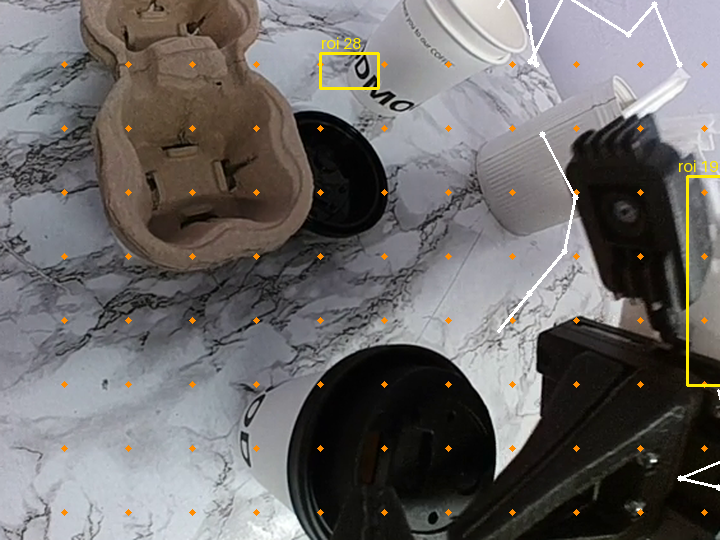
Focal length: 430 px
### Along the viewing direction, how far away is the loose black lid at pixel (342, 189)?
0.294 meters

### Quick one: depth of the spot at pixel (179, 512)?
0.189 meters

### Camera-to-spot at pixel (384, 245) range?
0.309 meters

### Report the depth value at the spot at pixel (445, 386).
0.150 meters

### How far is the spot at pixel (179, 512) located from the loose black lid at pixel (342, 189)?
0.227 meters

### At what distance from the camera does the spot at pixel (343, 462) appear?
0.125 meters

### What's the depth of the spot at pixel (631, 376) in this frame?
0.114 meters

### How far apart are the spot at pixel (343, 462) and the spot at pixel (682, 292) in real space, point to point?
0.113 meters

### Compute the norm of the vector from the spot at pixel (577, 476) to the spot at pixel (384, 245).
0.228 meters

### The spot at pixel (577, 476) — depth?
0.096 meters

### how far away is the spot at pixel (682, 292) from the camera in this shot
0.097 meters

